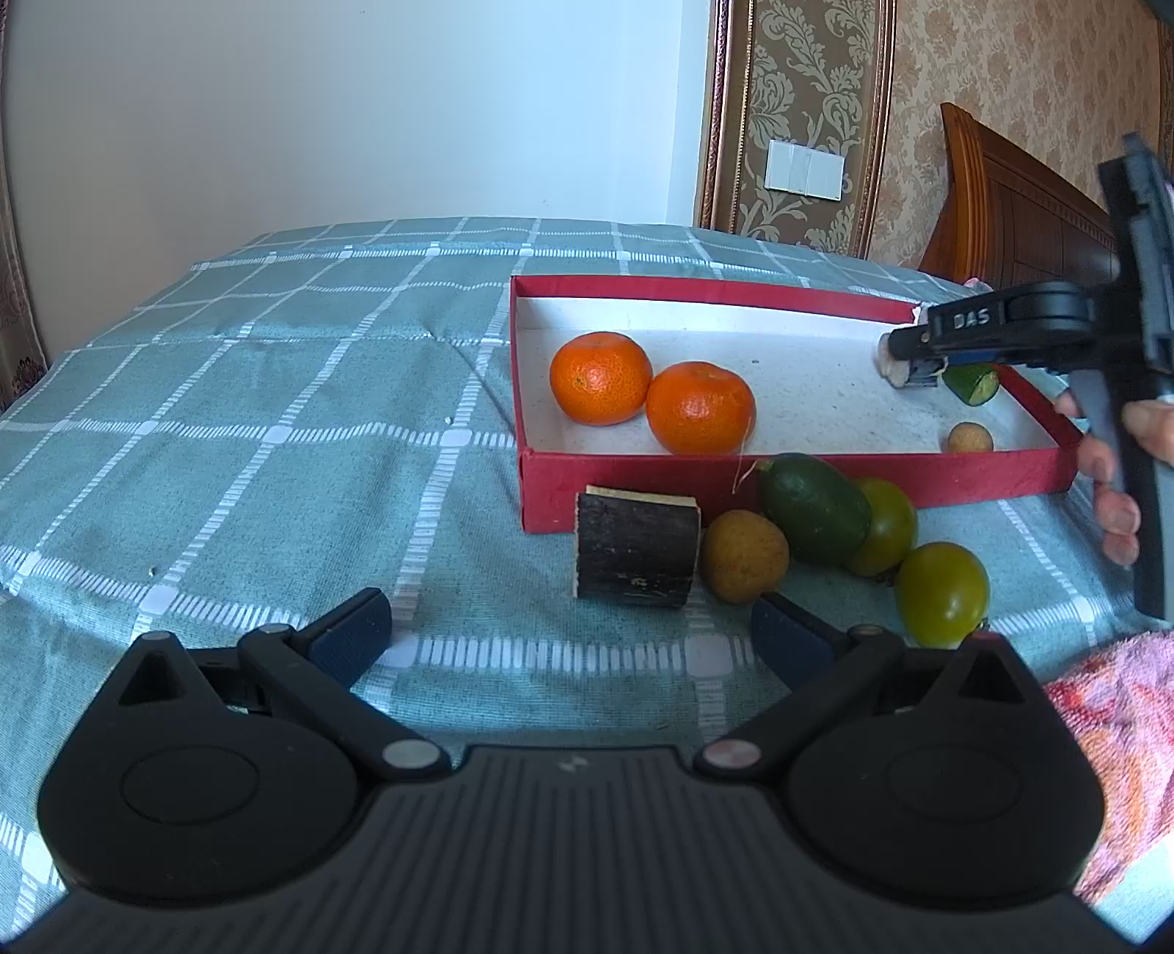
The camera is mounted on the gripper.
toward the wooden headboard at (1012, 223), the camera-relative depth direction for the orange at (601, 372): farther
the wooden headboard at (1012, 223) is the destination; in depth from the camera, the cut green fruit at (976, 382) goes farther
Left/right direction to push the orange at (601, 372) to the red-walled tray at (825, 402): right.
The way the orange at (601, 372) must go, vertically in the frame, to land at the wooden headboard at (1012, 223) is up.
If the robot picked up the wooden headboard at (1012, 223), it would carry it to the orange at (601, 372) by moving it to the left in the frame.
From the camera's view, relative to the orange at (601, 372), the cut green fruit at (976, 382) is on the right.
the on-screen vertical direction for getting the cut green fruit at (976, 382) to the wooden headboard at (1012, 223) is up
